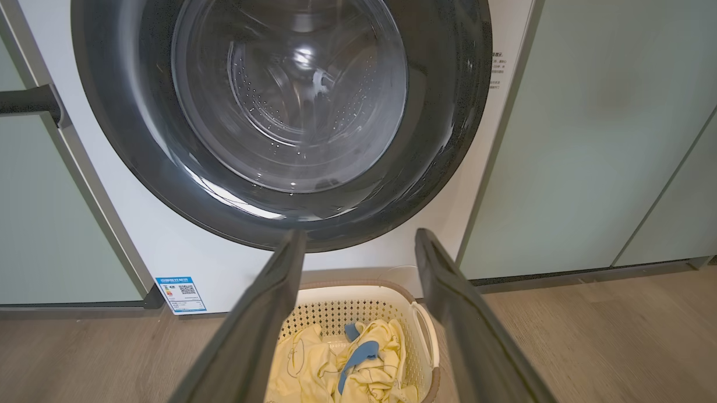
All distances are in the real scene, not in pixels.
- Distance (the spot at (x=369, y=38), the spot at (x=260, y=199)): 278 millimetres
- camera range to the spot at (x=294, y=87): 397 millimetres
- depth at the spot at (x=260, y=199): 444 millimetres
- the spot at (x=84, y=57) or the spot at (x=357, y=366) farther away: the spot at (x=357, y=366)
